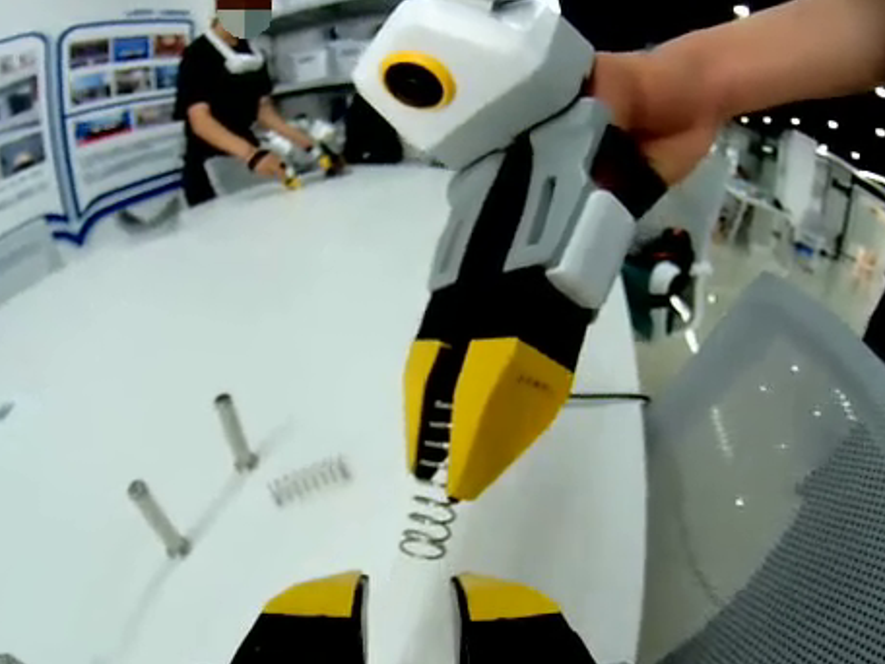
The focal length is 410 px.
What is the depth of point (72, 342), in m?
0.418
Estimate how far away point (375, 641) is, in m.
0.170
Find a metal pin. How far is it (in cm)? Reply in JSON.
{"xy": [175, 546], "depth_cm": 19.8}
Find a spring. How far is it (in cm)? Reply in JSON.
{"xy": [323, 474], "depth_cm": 25.2}
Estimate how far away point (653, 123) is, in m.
0.128
